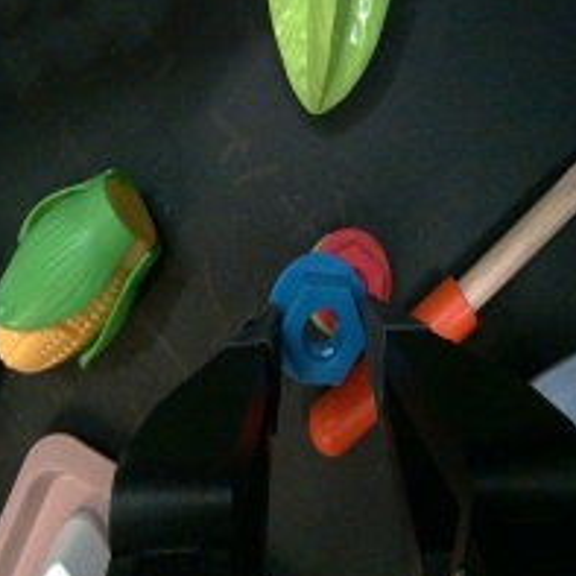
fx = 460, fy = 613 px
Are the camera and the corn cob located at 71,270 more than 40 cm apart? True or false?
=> false
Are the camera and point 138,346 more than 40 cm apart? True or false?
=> false
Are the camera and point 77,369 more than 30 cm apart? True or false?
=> false
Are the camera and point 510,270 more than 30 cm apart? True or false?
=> false
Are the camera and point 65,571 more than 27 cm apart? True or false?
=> false
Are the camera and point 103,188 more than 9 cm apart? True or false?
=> true
